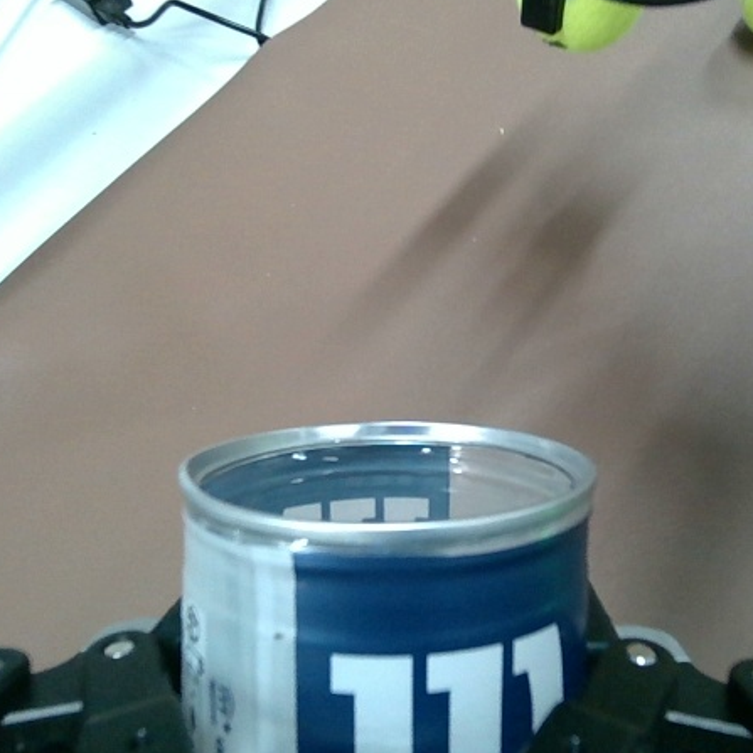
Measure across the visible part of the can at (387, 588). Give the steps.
True size: about 6.5 cm
Edges: (184, 588), (587, 588)
Apparent size = 587 - 184 = 403 px
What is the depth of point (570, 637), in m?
0.101
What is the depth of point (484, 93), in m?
0.535
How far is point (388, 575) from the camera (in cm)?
8.6
